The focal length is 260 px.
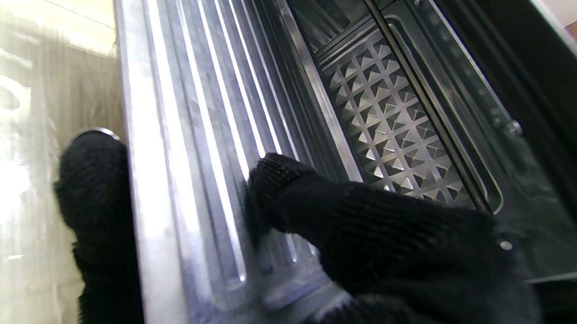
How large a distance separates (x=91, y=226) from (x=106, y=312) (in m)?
0.023

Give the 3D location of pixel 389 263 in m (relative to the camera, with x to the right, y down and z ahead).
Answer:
(0.022, 0.022, 0.057)

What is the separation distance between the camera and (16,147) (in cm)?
12.1

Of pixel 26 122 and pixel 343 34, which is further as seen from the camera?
pixel 343 34

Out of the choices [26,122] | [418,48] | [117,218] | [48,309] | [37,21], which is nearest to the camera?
[117,218]

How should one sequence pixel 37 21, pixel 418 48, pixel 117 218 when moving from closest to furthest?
pixel 117 218 < pixel 37 21 < pixel 418 48

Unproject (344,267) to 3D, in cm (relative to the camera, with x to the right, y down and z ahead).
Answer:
(1.4, 2.6, 6.4)

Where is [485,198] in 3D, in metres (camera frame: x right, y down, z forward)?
(0.161, 0.030, 0.218)

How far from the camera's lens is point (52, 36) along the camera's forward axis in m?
0.157

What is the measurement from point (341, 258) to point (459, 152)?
0.706 feet

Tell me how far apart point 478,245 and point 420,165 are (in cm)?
22.2

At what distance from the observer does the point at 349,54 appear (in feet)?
0.979

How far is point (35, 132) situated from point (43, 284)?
0.077m

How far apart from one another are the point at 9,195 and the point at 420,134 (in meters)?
0.294

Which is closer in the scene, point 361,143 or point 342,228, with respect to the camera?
point 342,228

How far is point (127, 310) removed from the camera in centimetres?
6.4

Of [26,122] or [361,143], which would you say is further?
[361,143]

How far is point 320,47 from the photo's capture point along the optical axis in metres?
0.301

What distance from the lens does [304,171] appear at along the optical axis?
3.29 inches

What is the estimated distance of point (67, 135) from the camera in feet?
0.463

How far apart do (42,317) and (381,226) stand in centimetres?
14.4

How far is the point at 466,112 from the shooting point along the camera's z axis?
8.97 inches

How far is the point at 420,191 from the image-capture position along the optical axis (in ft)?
0.832
